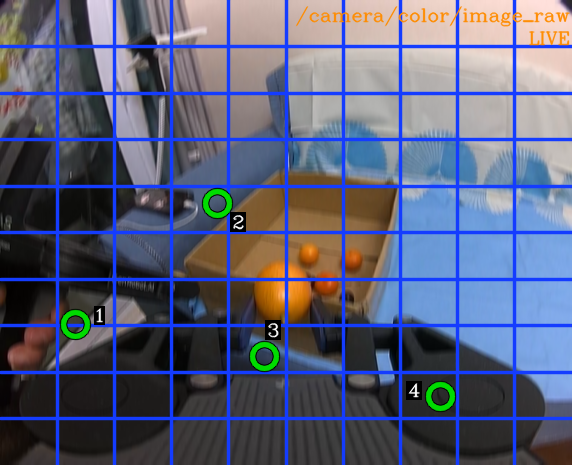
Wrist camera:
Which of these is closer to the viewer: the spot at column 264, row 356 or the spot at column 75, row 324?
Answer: The spot at column 264, row 356
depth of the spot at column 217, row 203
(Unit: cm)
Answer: 55.7 centimetres
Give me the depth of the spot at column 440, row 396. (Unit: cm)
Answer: 4.5 centimetres
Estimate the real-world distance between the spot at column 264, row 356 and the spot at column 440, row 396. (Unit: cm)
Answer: 38.4 centimetres
